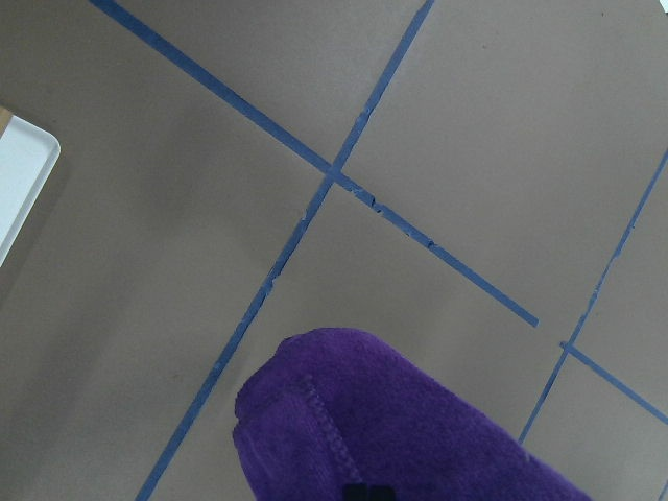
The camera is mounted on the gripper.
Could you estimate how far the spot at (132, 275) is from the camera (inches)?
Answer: 13.9
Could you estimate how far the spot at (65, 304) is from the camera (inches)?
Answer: 13.2
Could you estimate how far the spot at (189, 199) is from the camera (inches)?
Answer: 14.3
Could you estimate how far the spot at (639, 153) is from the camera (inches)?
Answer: 23.8
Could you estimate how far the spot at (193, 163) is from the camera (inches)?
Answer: 14.2
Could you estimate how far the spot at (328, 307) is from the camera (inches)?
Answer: 17.1
